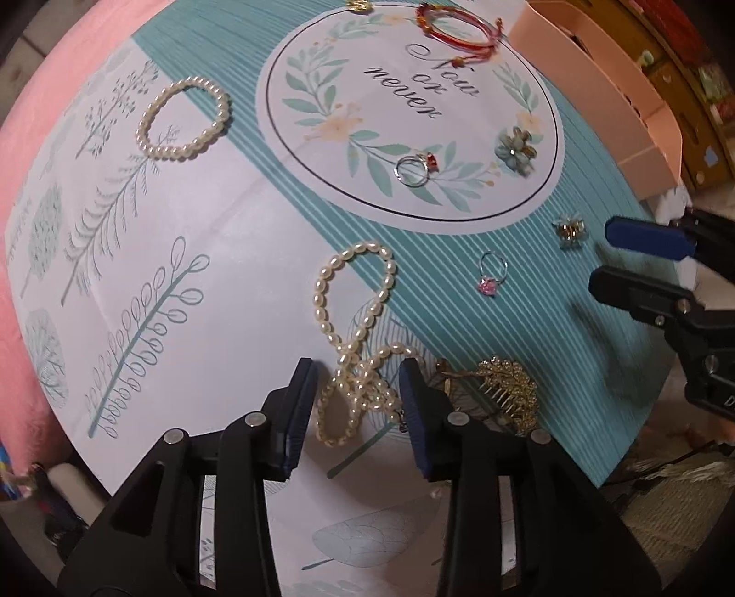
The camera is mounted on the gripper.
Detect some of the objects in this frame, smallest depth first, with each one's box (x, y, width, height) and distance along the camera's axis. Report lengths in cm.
flower hair claw clip: [495, 126, 42, 50], 12.4 cm
gold hair comb: [437, 355, 101, 81], 12.7 cm
pearl necklace: [312, 241, 105, 206], 12.8 cm
pink gem ring: [476, 250, 32, 47], 12.9 cm

